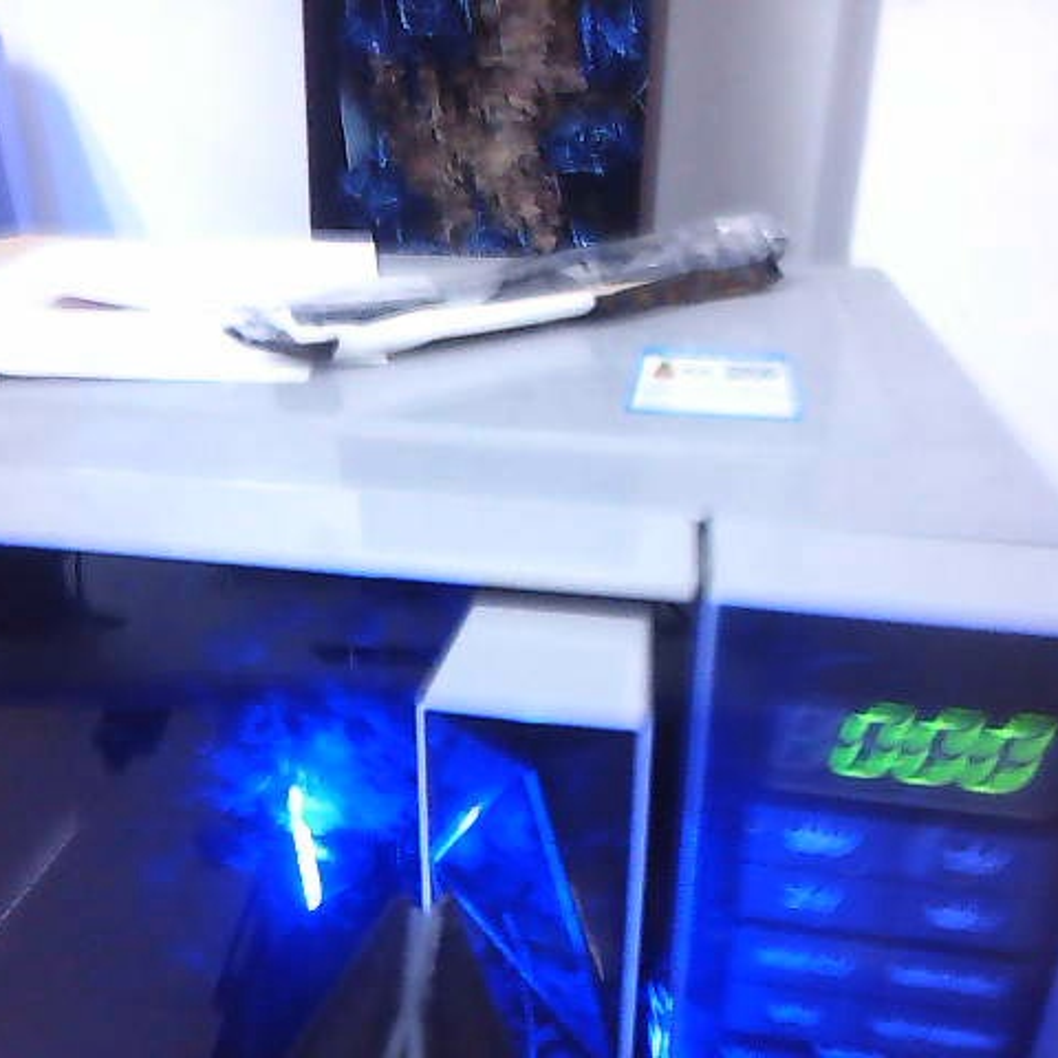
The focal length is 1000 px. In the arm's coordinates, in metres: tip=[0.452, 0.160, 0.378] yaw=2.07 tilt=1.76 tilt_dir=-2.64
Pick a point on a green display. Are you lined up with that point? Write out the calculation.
Green display: at (944, 748)
Where the gripper would land if it went straight down: (427, 1020)
Error right in the picture ≈ 0.083 m
Error up in the picture ≈ 0.080 m
Picture right, in the arm's axes = (cos(yaw), sin(yaw)) = (cos(2.07), sin(2.07)) = (-0.479, 0.878)
Picture up, in the arm's axes = (-sin(yaw), cos(yaw)) = (-0.878, -0.479)
Move = error right × picture right + error up × picture up = 0.083 × (-0.479, 0.878) + 0.080 × (-0.878, -0.479) = (-0.110, 0.035) m
New position = tip + move = (0.452, 0.160) + (-0.110, 0.035) = (0.342, 0.195) m
Length of the move = √((-0.110)² + 0.035²) = 0.115 m
Lined up (within 0.02 m)? 0.115 ≥ 0.02, so no
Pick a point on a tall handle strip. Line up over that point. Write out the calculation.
Tall handle strip: at (536, 818)
Where the gripper would land if it went straight down: (427, 1020)
Error right in the picture ≈ 0.011 m
Error up in the picture ≈ 0.057 m
Picture right, in the arm's axes = (cos(yaw), sin(yaw)) = (cos(2.07), sin(2.07)) = (-0.479, 0.878)
Picture up, in the arm's axes = (-sin(yaw), cos(yaw)) = (-0.878, -0.479)
Move = error right × picture right + error up × picture up = 0.011 × (-0.479, 0.878) + 0.057 × (-0.878, -0.479) = (-0.055, -0.018) m
New position = tip + move = (0.452, 0.160) + (-0.055, -0.018) = (0.397, 0.142) m
Length of the move = √((-0.055)² + (-0.018)²) = 0.058 m
Lined up to begin with (within 0.02 m)? 0.058 ≥ 0.02, so no
